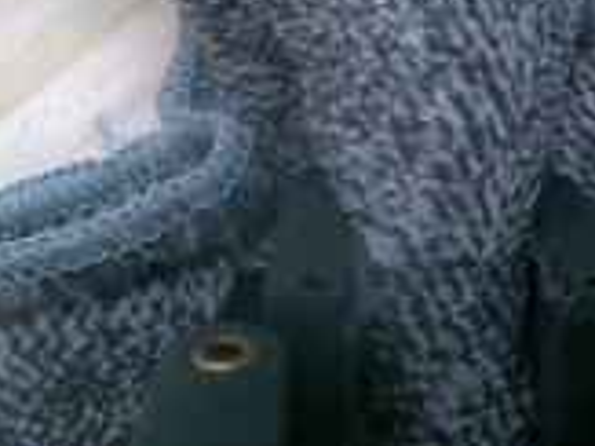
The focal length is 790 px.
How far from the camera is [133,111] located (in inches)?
4.85

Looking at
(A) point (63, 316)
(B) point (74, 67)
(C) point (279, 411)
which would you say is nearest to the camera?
(C) point (279, 411)

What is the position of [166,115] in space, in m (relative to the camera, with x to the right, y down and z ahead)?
(-0.016, -0.014, 0.100)

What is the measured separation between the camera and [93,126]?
0.122 m

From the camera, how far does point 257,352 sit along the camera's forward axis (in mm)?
68

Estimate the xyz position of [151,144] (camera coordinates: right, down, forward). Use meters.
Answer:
(-0.018, -0.010, 0.098)

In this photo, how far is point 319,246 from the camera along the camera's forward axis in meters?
0.076

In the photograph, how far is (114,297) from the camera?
0.292ft

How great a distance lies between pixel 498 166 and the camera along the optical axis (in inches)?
2.96

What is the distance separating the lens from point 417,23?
0.243 ft

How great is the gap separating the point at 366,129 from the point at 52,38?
0.069m

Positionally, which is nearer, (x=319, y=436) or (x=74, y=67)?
(x=319, y=436)

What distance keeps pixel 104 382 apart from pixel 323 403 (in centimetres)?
3.0

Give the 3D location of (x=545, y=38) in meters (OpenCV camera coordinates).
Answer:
(0.025, -0.019, 0.078)

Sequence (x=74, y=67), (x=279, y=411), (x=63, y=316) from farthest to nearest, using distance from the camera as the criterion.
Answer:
1. (x=74, y=67)
2. (x=63, y=316)
3. (x=279, y=411)

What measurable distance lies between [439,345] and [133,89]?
2.77 inches

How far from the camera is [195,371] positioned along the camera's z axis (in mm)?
66

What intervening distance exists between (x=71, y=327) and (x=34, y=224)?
0.57 inches

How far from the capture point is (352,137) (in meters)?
0.078

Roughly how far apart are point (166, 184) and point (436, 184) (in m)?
0.033

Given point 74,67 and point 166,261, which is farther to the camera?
point 74,67

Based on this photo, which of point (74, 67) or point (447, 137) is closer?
point (447, 137)
